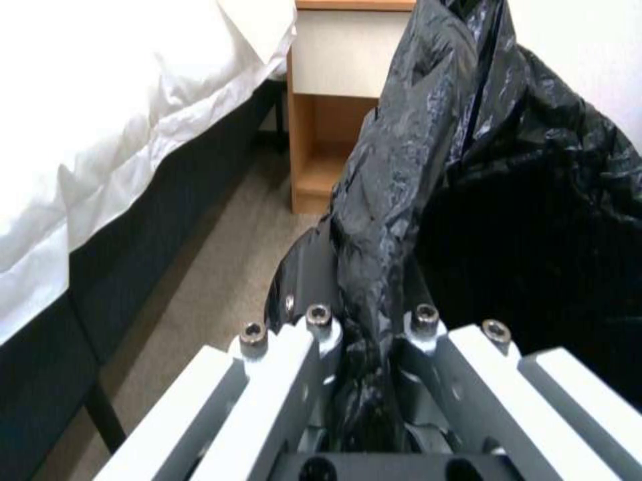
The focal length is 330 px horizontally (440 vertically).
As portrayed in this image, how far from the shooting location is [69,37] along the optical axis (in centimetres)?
28.1

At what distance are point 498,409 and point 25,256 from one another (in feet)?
1.032

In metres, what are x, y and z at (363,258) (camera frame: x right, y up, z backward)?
(0.013, -0.005, -0.099)

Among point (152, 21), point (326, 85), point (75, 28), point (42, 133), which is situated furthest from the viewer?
point (326, 85)

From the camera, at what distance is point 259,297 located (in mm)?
789

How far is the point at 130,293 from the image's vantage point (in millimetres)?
454

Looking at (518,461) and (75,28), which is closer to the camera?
(518,461)

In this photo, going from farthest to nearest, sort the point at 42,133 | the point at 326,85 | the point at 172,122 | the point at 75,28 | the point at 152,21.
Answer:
the point at 326,85 → the point at 172,122 → the point at 152,21 → the point at 75,28 → the point at 42,133

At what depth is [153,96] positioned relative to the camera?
1.306ft

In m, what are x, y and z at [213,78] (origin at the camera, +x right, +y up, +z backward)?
(-0.165, 0.186, -0.508)

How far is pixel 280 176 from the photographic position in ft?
3.901

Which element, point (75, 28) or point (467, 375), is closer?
point (467, 375)

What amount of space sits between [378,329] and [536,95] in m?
0.142

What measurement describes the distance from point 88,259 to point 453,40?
408mm

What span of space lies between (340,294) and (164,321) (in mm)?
742

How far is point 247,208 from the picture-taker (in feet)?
3.460

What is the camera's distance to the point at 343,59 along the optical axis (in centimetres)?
79.9

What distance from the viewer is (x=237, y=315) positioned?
75.2cm

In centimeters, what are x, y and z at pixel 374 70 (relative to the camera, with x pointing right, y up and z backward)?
(13.6, 30.7, -79.7)

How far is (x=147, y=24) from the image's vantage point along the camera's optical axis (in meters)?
0.386

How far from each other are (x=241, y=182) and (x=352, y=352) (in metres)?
1.117

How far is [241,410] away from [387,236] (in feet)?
0.176

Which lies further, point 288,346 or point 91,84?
point 91,84
